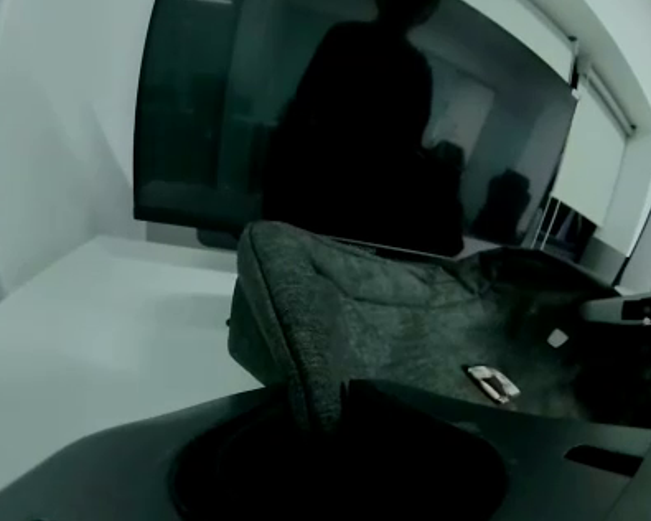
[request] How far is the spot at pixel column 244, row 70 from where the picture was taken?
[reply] around 8.5in
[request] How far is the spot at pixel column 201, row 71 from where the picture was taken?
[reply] around 8.2in
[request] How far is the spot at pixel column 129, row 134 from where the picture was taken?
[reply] around 18.3in
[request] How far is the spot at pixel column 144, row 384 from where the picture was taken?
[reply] around 7.3in
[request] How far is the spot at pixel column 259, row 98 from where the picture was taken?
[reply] around 9.2in
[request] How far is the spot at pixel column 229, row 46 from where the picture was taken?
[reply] around 7.9in
